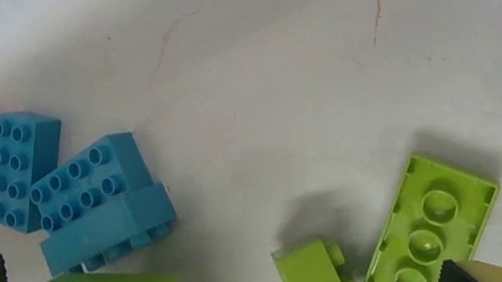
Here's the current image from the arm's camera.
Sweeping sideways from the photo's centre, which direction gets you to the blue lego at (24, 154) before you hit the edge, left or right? left
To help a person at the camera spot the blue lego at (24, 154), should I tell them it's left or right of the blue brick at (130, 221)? left
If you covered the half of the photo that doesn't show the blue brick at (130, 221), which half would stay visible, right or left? left
